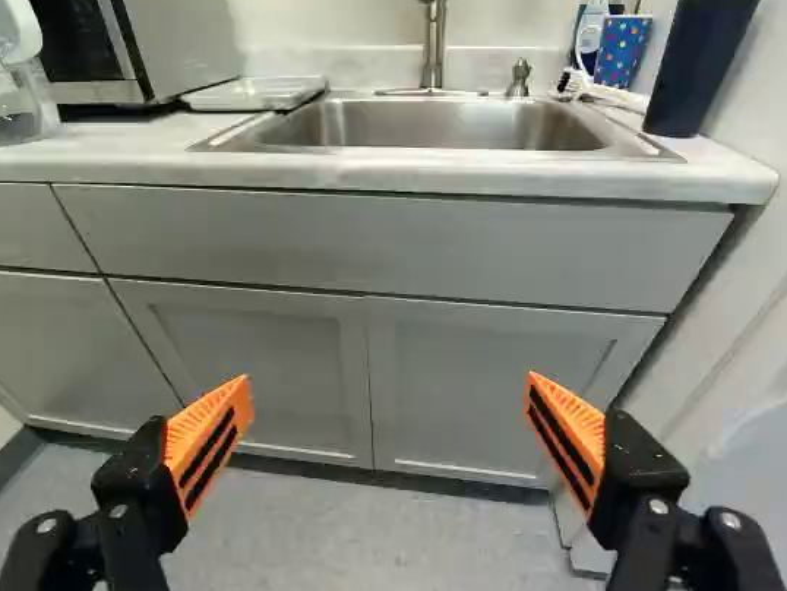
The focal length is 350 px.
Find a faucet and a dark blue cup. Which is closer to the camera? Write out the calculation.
Faucet: pixel (430, 15), depth ≈ 68.6 cm
Dark blue cup: pixel (701, 60), depth ≈ 42.5 cm
Depths: 42.5 < 68.6
Closer: dark blue cup
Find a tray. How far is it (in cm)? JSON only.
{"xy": [256, 94], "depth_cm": 68.7}
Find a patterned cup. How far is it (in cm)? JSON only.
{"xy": [620, 51], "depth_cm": 65.6}
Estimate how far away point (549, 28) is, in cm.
78.8
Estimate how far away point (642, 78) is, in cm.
66.6
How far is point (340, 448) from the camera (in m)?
0.866
